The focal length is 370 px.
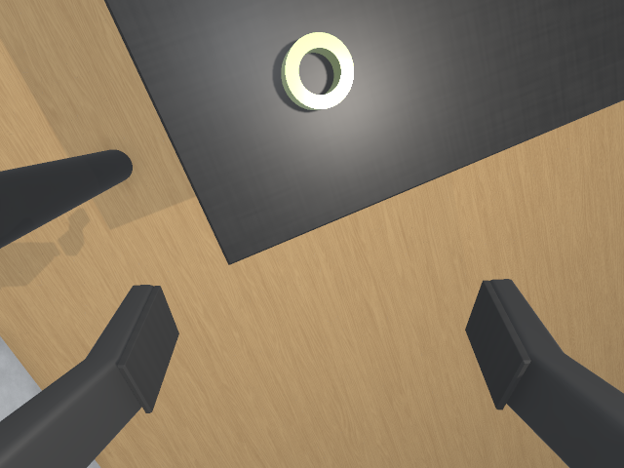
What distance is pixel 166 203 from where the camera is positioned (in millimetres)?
1092

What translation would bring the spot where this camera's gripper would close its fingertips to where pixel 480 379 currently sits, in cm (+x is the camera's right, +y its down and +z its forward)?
(70.9, 59.7, 147.8)

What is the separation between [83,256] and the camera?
1.079 m

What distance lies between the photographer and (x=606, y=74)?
0.350 m

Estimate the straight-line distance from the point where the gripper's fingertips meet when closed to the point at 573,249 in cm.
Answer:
175.6

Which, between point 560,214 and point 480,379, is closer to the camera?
point 560,214

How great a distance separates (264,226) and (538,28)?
0.292m

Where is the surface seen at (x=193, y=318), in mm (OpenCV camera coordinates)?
(-384, 273, 1207)

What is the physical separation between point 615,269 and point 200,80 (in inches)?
75.57

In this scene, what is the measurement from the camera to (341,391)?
1423mm

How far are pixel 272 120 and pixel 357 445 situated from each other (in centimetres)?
156.0

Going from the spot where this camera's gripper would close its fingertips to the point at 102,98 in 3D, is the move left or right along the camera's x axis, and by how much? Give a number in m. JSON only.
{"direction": "left", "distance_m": 0.556}

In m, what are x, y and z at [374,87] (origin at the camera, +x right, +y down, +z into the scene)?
(0.051, -0.119, 0.303)

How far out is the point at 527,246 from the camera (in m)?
1.443

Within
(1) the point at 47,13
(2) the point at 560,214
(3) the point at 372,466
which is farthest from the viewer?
(3) the point at 372,466

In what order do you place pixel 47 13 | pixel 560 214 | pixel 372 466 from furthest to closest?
pixel 372 466, pixel 560 214, pixel 47 13

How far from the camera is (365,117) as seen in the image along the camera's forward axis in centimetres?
30.8

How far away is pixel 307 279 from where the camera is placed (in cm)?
126.4

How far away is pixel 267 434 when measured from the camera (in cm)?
139.6

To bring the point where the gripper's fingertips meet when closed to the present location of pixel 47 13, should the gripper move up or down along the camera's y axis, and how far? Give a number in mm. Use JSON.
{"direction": "up", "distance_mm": 559}

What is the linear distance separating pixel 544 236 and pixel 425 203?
548 mm

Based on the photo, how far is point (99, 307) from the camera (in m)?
1.128

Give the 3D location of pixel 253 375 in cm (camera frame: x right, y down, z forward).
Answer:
(-20.5, 50.1, 131.6)

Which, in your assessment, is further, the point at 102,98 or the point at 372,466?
the point at 372,466

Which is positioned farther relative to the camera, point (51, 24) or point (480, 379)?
point (480, 379)

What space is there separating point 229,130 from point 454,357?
1.497 meters

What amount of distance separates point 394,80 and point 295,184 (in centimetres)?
11.7
